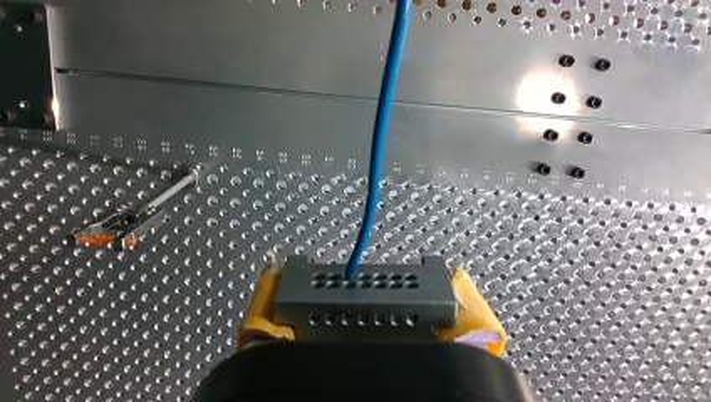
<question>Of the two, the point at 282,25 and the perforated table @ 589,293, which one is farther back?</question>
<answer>perforated table @ 589,293</answer>
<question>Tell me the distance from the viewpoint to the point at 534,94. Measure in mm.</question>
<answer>423</answer>
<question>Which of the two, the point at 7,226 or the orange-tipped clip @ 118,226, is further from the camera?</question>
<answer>point at 7,226</answer>
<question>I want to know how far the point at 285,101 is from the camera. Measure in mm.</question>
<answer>424</answer>
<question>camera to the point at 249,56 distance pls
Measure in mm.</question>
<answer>413</answer>
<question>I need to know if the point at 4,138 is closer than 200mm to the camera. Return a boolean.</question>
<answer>false</answer>
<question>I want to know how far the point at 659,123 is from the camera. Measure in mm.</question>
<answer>431</answer>
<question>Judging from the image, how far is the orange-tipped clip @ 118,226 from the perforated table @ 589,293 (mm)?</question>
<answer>409</answer>
